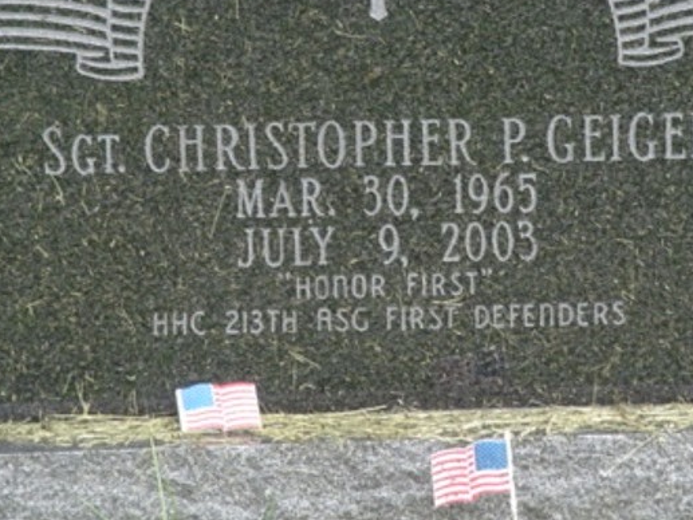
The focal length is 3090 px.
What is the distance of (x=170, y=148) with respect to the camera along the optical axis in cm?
495

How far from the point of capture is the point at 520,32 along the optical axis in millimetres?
4904

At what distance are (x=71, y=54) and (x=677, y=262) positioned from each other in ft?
3.39

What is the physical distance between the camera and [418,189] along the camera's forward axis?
16.4 feet

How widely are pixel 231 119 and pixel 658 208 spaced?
0.70 metres

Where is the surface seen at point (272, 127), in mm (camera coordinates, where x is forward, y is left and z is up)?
(4947, 118, 211)

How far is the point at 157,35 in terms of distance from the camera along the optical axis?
4.89 meters

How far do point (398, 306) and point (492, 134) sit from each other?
0.33 m

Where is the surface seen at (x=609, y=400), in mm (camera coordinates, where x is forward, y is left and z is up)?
(5075, -432, -230)

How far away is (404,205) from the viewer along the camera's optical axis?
197 inches

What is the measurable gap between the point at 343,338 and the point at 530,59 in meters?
0.56

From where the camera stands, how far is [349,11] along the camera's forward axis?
489 cm

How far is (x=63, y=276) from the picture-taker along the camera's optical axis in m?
5.01

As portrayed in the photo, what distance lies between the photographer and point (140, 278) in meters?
5.01

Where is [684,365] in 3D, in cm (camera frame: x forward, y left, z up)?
(505, -55, -17)

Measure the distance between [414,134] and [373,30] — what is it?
18 cm

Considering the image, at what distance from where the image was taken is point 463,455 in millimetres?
4883

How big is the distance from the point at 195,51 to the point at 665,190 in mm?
789
